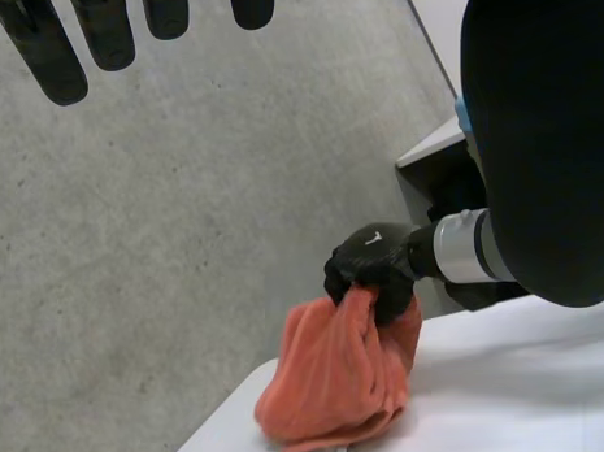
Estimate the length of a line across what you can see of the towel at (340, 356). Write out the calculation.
Real span ≈ 17.4 cm
Opposite edges: (323, 448), (353, 287)
Span in the image = √((353 - 323)² + (448 - 287)²) = 164 px
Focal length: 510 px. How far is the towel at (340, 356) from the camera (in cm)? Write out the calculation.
Distance from the camera = focal length · real span / span in the image = 510 · 17.4 / 164 = 54.1 cm
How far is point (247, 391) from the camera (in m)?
0.825
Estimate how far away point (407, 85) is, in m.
2.092
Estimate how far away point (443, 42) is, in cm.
238.7
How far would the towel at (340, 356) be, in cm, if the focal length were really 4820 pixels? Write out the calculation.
Distance from the camera = focal length · real span / span in the image = 4820 · 17.4 / 164 = 511.4 cm
